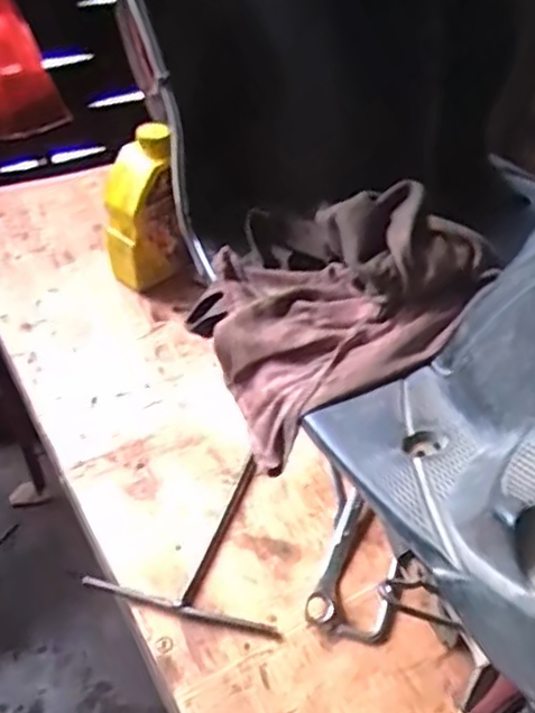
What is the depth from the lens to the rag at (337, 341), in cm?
56.3
